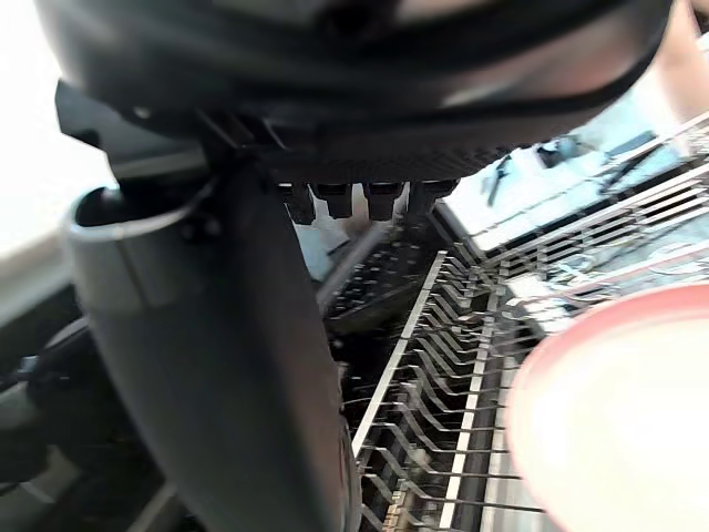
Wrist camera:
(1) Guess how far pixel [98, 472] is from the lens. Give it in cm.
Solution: About 17.3 cm.
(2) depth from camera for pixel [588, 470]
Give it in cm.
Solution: About 20.8 cm.
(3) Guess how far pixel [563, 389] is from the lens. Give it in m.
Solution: About 0.245 m.
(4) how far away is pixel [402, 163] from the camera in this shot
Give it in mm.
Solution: About 65 mm.
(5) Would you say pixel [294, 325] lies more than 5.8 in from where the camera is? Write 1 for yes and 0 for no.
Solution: 0
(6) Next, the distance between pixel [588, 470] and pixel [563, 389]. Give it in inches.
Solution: About 2.1 in.
